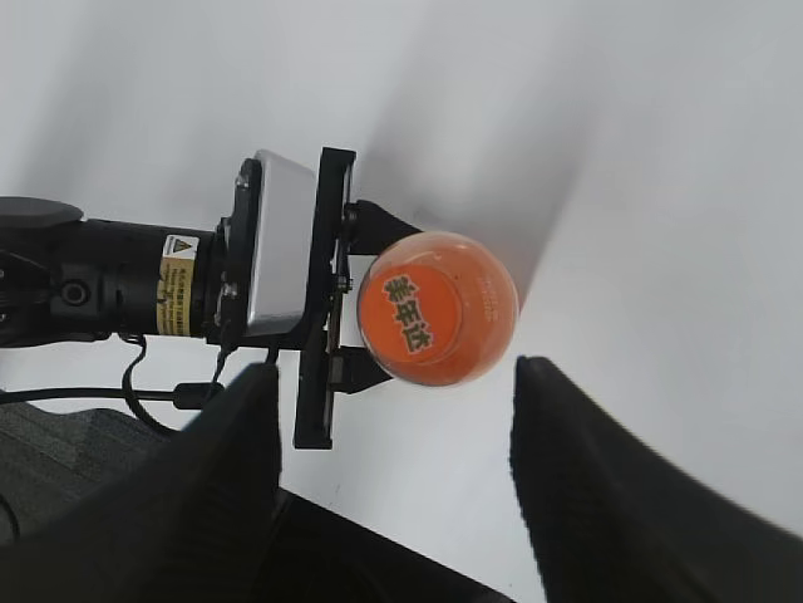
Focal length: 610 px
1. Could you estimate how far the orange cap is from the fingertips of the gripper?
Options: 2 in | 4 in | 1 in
2 in
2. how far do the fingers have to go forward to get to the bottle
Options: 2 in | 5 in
2 in
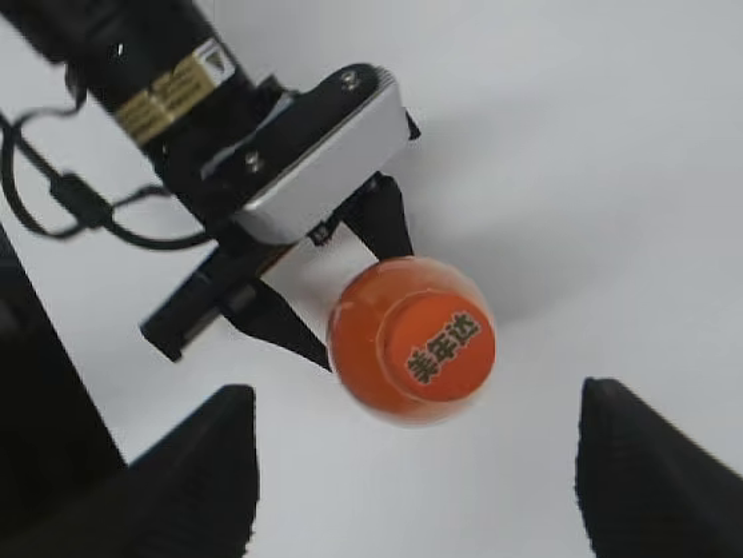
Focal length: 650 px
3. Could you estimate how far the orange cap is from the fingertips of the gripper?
2 in
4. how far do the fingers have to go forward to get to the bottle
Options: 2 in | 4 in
2 in
